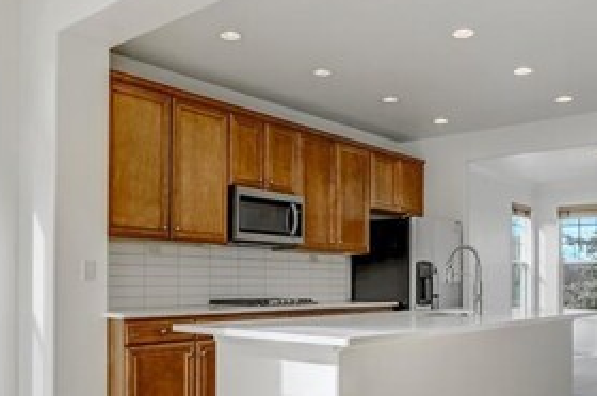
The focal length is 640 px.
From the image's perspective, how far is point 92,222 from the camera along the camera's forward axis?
400cm

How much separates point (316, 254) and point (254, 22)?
2.73 meters

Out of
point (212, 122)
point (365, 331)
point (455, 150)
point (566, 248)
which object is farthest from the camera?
point (566, 248)

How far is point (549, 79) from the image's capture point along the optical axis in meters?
5.04

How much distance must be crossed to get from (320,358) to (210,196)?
2.46m

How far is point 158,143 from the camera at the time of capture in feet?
14.9

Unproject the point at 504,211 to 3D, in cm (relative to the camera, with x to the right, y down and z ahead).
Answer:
(299, 21, 919)

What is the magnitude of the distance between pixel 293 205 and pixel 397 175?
5.56 ft

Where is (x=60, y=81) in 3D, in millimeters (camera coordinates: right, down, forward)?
(-1354, -644, 3943)

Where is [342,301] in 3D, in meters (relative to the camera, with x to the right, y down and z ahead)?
(0.46, 1.09, 6.62)

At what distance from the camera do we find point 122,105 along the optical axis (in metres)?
4.34

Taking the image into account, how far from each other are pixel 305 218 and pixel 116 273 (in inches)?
69.2

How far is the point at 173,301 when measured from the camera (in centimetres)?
497

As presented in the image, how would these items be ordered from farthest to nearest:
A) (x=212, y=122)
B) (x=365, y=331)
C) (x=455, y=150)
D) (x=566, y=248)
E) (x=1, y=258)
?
(x=566, y=248)
(x=455, y=150)
(x=212, y=122)
(x=1, y=258)
(x=365, y=331)

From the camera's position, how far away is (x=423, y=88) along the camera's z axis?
5367 millimetres

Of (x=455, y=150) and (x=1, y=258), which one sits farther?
(x=455, y=150)

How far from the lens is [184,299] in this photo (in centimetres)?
506

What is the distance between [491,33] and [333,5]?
107cm

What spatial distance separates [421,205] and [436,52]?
2677 millimetres

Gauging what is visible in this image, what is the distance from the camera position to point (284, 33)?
4313 millimetres

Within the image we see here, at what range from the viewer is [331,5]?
3.87 metres

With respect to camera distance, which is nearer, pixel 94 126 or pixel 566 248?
pixel 94 126

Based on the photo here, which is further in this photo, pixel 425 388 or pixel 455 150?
pixel 455 150
